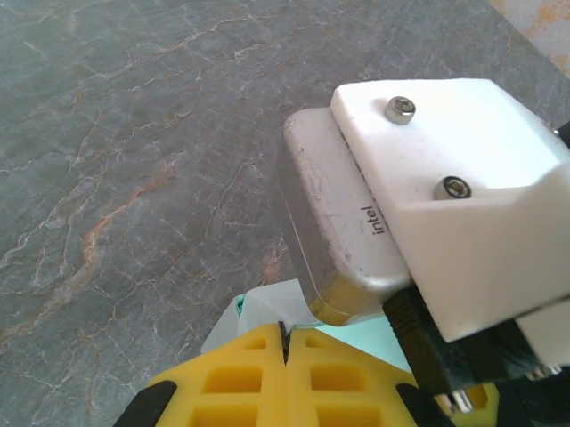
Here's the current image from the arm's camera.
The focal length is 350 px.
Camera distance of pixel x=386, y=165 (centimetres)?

approximately 6.2 cm

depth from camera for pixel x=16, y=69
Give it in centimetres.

approximately 25.3 cm

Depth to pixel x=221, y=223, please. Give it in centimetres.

approximately 24.4 cm

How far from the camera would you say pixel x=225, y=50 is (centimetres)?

approximately 32.6 cm

